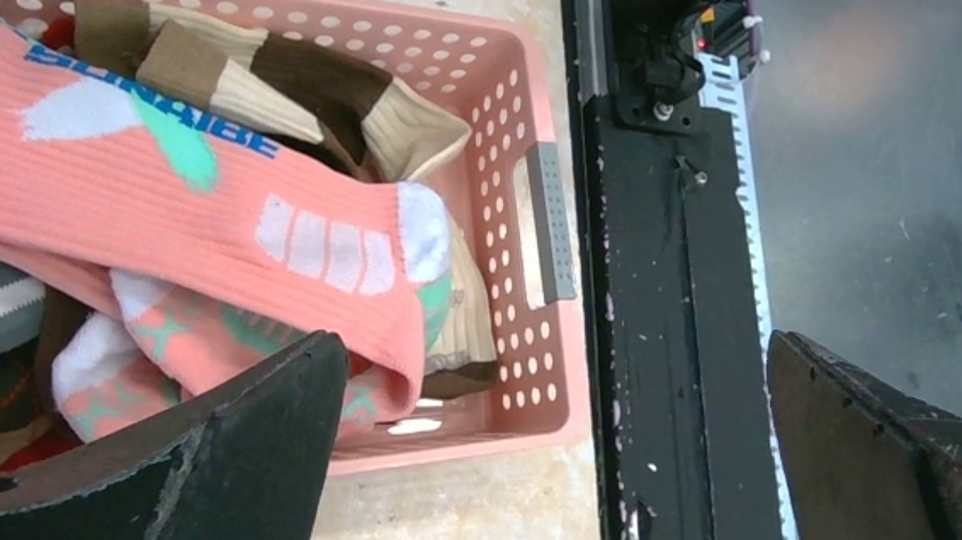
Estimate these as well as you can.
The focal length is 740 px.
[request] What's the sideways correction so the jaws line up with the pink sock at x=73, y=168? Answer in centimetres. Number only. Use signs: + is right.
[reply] -16.9
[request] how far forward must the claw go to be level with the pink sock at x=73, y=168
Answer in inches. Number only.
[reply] 4.2
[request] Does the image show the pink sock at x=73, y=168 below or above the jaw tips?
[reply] above
